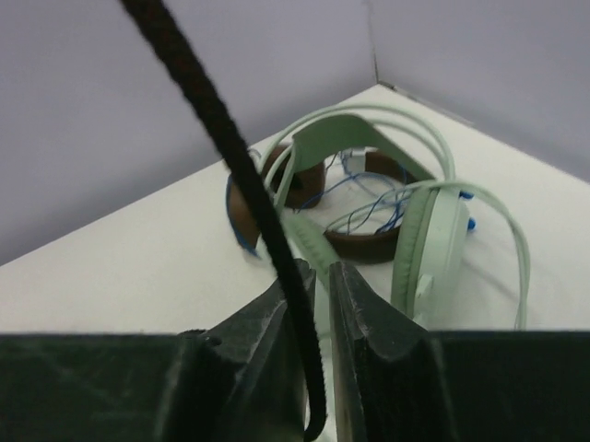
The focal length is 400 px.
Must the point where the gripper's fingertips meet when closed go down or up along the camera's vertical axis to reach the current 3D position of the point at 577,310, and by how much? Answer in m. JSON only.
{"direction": "down", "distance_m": 0.054}

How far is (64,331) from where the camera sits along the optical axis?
424mm

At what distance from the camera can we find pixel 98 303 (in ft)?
1.45

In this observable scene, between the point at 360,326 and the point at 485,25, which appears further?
the point at 485,25

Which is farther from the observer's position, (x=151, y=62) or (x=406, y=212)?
(x=151, y=62)

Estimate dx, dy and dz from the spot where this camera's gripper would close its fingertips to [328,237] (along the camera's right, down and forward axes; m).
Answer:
(0.023, -0.003, 0.230)

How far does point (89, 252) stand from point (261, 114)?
0.31 m

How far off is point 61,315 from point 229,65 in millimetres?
374

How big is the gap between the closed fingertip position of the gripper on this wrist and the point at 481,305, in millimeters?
237

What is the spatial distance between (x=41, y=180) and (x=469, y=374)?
612 mm

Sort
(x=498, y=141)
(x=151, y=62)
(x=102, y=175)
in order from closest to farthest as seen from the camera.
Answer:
(x=498, y=141) < (x=151, y=62) < (x=102, y=175)

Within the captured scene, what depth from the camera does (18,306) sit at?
46.9cm

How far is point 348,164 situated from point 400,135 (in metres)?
0.11

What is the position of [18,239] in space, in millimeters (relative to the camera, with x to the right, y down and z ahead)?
(-367, 25, 563)

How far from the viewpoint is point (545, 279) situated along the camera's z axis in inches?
12.85

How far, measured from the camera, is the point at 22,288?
1.611ft

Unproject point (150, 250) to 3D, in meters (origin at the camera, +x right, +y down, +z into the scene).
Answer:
(-0.168, 0.034, 0.487)

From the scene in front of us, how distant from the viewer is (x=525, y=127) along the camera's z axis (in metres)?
0.46

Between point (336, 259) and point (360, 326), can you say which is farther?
point (336, 259)

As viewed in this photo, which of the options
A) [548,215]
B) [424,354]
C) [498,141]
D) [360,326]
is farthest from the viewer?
[498,141]

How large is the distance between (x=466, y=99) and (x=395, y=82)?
0.497 ft

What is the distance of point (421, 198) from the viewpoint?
0.30m

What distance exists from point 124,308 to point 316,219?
220 millimetres

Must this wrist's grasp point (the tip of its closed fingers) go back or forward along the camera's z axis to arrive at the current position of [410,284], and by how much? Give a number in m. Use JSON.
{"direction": "forward", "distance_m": 0.126}

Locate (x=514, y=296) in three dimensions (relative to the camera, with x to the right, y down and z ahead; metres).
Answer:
(0.186, 0.064, 0.322)

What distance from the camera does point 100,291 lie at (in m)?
0.45

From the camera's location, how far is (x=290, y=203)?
451 millimetres
